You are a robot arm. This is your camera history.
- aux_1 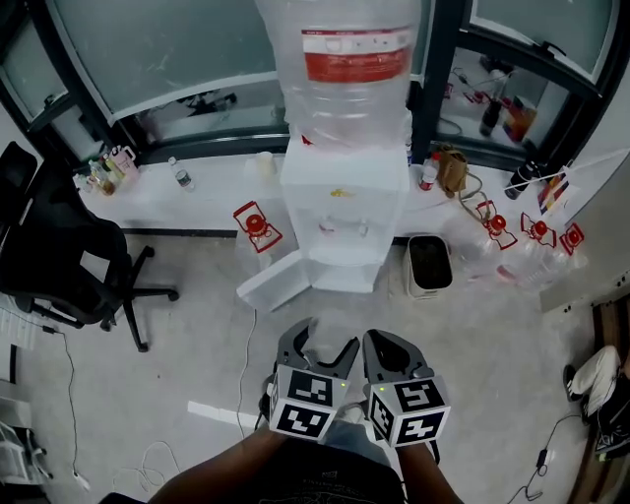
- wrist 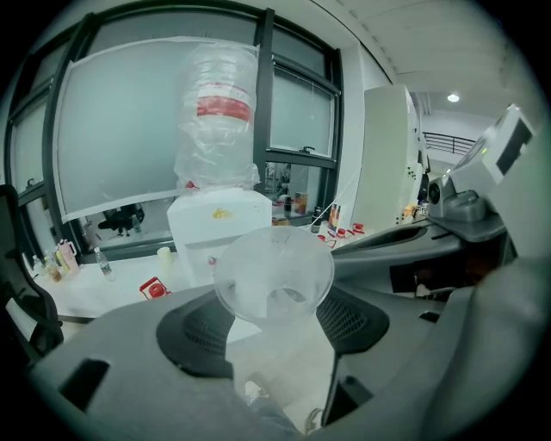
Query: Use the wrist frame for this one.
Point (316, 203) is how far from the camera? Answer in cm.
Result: around 159.7 cm
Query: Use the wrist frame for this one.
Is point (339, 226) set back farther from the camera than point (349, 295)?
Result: yes
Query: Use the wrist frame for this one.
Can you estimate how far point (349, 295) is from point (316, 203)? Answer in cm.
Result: around 162.5 cm
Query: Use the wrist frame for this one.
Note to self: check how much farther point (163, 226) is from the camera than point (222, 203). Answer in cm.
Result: around 53.9 cm
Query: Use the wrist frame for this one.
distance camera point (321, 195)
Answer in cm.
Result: around 150.5 cm
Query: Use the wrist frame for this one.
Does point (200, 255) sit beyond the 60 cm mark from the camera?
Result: no
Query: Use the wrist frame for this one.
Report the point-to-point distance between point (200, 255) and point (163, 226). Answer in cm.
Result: around 86.3 cm
